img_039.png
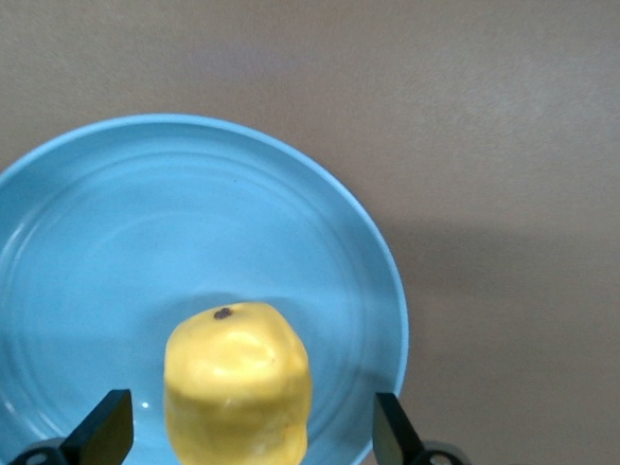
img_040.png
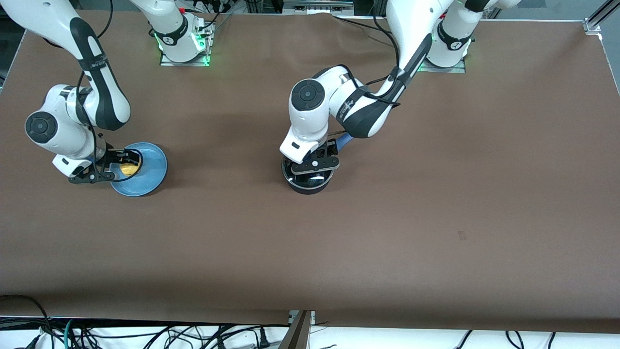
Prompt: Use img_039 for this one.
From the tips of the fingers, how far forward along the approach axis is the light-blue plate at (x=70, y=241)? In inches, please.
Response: Around 1.0 inches.

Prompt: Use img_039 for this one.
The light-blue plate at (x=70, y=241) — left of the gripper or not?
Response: Yes.

